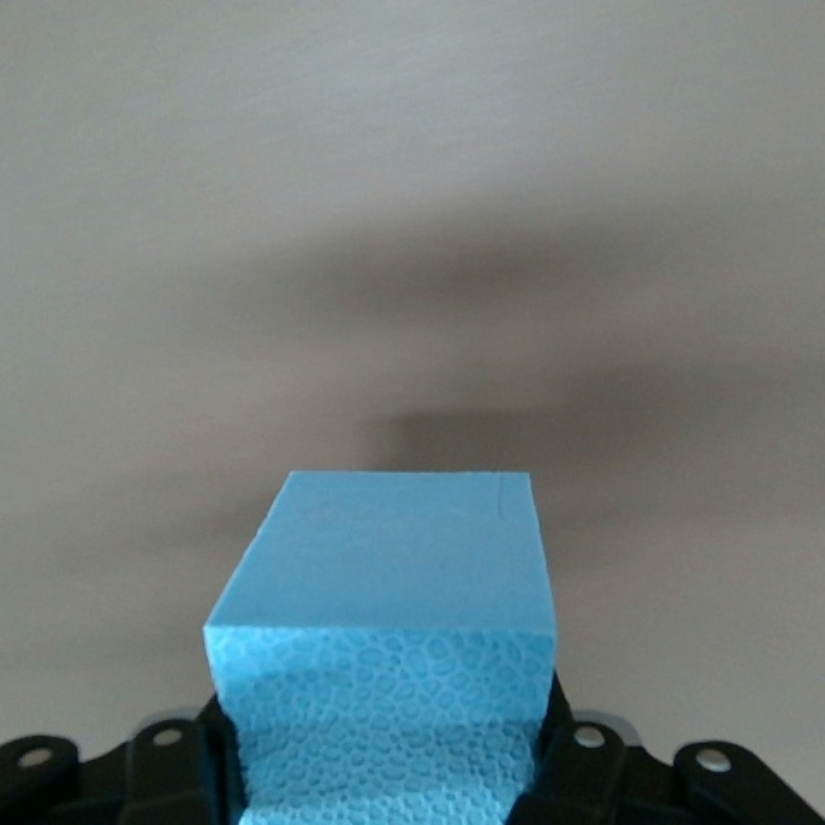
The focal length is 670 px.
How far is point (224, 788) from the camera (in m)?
0.120
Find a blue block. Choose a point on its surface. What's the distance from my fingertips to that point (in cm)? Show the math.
Where the fingertips would meet: pixel (398, 671), depth ≈ 16.4 cm
Blue block: pixel (384, 628), depth ≈ 11.5 cm
Ahead = object depth - fingertip depth = 11.5 - 16.4 = -4.9 cm
Right of the fingertips ≈ 0.1 cm
Down from the fingertips ≈ -2.6 cm
Straight-line distance = sqrt(ahead^2 + right^2 + down^2) = sqrt((-4.9)^2 + 0.1^2 + (-2.6)^2) = 5.5 cm
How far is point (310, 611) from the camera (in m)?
0.118
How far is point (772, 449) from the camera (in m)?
0.224
